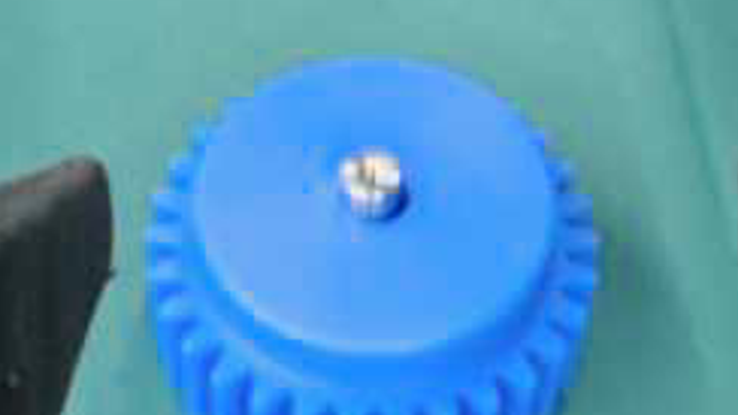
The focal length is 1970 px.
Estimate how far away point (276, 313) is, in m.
0.371
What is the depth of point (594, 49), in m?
0.482
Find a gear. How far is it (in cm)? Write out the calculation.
Position in the image: (370, 246)
Endpoints: (146, 280), (597, 280)
Span in the image = 597 - 146 = 451 px
Actual span ≈ 9.0 cm
Depth = focal length · actual span / span in the image = 1970 · 9.0 / 451 = 39.3 cm
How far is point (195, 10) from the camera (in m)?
0.486
